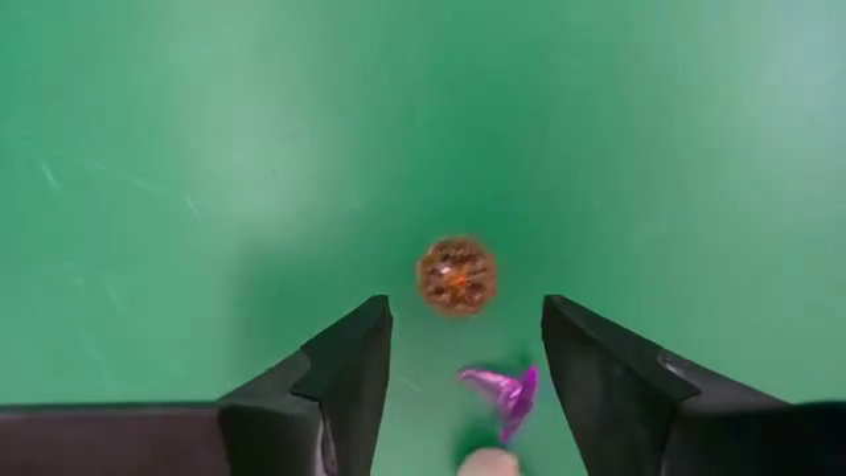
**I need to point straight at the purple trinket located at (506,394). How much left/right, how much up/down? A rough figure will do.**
0 inches to the right, 1 inch down.

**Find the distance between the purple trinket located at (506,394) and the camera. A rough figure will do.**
5 inches.

